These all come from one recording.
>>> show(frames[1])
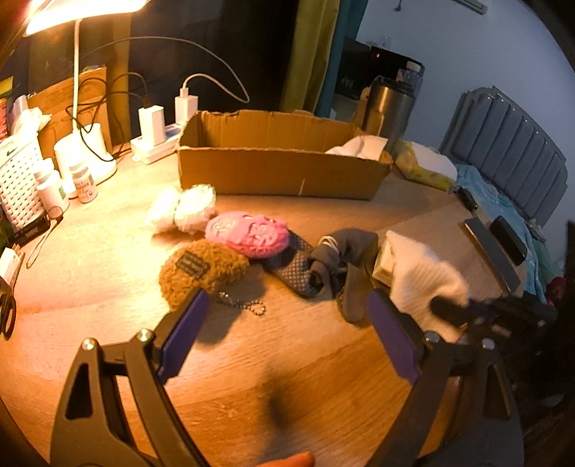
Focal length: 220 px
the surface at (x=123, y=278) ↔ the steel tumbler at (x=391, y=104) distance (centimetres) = 45.3
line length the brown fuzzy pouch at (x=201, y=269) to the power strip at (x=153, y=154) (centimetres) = 24.2
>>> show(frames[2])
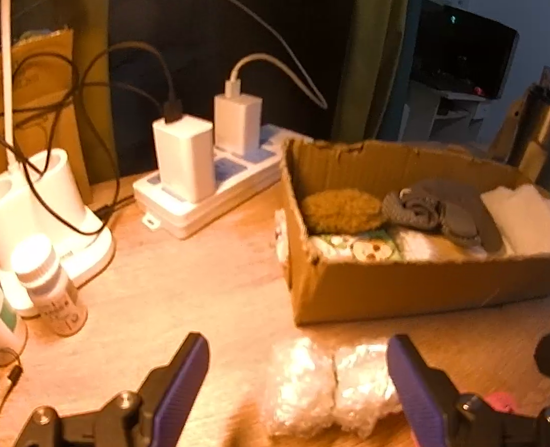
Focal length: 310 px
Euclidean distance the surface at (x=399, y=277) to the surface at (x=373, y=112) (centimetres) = 86.7
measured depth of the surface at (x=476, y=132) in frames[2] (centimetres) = 149.1
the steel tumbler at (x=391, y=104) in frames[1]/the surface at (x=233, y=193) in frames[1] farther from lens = steel tumbler at (x=391, y=104) in frames[1]
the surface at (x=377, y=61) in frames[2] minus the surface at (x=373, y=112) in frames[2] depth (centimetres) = -14.9
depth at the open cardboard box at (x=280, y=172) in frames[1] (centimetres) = 23.8
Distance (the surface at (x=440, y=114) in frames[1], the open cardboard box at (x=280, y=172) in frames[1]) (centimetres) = 205.4
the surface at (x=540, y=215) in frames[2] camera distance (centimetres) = 17.0
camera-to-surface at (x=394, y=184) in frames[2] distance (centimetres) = 25.6
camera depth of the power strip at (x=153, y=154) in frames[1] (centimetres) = 28.0
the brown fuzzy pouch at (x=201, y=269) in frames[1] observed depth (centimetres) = 15.1
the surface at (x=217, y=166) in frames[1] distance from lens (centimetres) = 21.8
